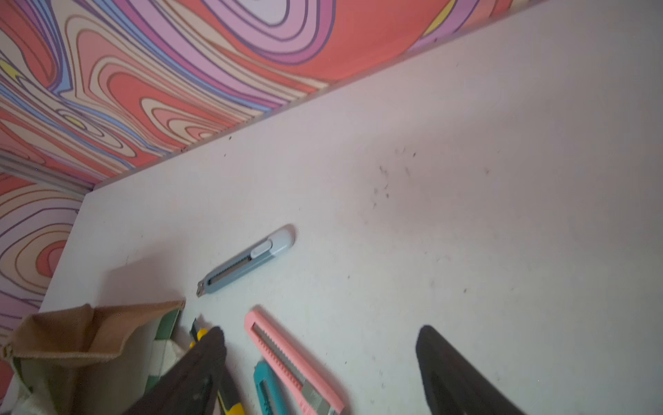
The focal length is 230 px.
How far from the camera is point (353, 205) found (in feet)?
0.95

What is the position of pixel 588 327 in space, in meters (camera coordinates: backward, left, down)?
(-0.173, -0.199, 0.083)

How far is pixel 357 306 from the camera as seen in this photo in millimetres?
244

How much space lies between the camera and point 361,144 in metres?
0.32

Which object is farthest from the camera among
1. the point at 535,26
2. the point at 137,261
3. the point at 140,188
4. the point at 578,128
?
the point at 140,188

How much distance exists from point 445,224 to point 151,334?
16.08 inches

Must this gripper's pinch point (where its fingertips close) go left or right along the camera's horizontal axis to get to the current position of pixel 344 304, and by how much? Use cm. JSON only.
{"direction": "right", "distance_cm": 2.4}

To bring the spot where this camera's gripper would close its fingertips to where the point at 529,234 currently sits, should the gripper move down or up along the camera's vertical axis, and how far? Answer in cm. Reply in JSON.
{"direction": "up", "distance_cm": 2.8}

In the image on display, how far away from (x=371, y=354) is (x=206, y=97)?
455mm

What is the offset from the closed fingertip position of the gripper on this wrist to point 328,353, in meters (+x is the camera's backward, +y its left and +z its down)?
(-0.144, -0.006, 0.090)

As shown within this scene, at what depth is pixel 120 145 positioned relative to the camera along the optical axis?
20.75 inches

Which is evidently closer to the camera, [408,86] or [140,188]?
[408,86]

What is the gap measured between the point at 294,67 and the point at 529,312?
41.0cm

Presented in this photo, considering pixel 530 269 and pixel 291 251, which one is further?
pixel 291 251

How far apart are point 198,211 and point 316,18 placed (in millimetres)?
341

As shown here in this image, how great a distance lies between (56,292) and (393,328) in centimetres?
72.7

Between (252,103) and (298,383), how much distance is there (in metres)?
0.41

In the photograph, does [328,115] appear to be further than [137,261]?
No

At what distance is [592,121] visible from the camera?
0.723 ft

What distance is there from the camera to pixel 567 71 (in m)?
0.25

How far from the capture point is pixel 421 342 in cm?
9.4

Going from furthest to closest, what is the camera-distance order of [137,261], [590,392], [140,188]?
[140,188] → [137,261] → [590,392]

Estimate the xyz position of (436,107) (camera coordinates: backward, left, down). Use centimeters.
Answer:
(-29.5, -14.7, -11.9)

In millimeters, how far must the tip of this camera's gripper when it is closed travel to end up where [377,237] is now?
179

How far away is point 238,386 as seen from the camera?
0.27 m

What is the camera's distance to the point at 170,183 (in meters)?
0.48

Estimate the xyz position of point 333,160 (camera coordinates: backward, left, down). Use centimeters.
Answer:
(-33.0, -1.7, -6.2)
